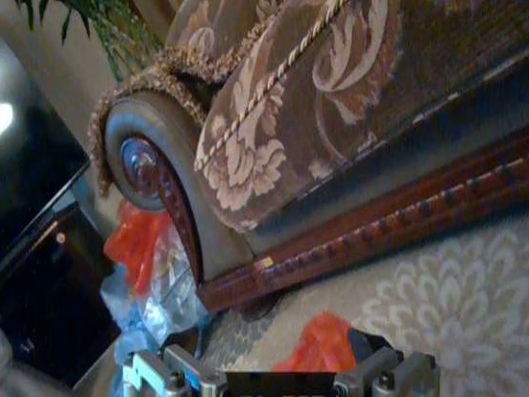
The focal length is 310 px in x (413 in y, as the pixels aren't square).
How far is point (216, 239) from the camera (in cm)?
83.6
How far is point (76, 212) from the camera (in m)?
2.12
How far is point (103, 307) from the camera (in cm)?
202.4
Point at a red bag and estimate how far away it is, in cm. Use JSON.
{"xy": [131, 244], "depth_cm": 110.5}
